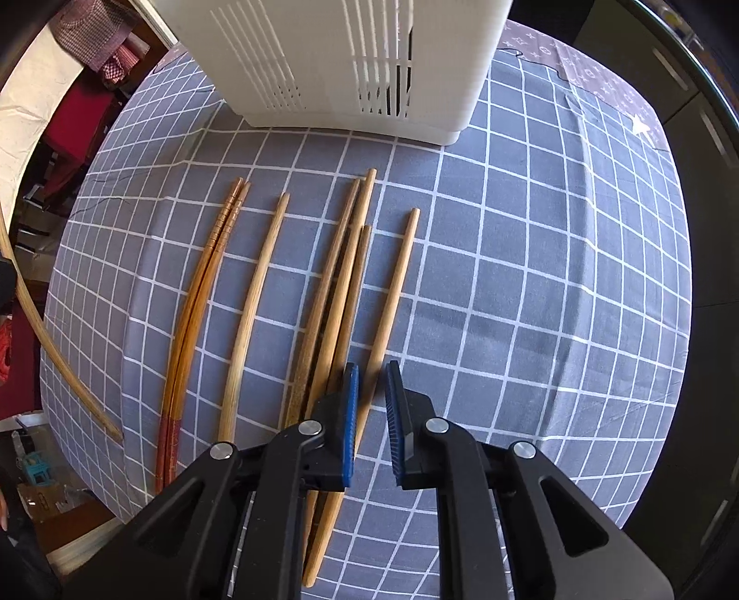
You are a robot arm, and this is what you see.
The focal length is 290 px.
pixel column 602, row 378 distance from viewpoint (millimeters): 118
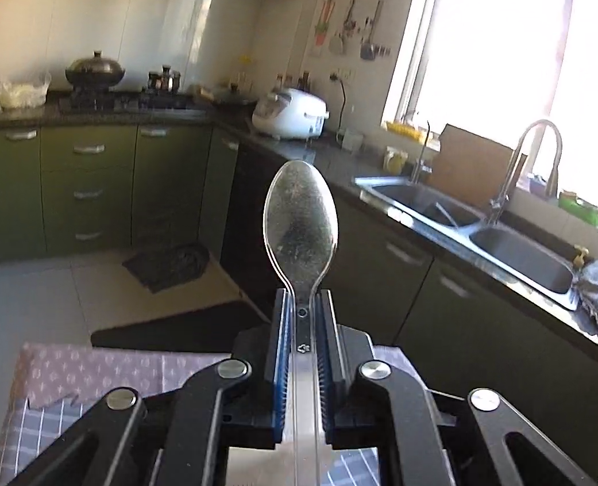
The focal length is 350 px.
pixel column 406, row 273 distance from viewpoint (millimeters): 950
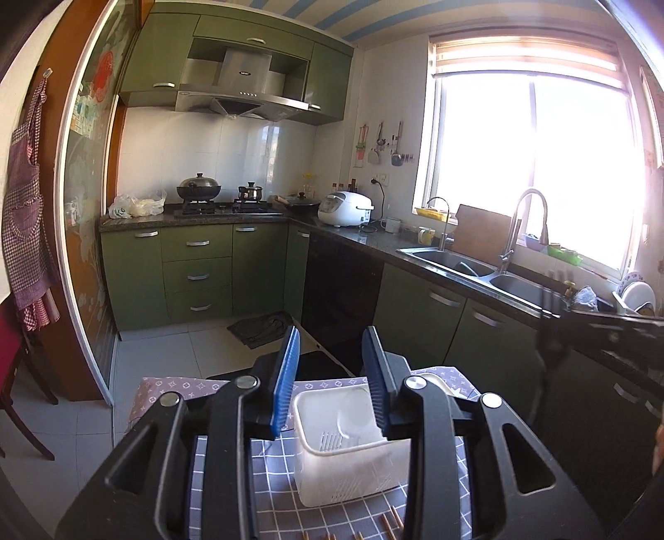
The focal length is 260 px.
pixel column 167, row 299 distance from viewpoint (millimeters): 1395
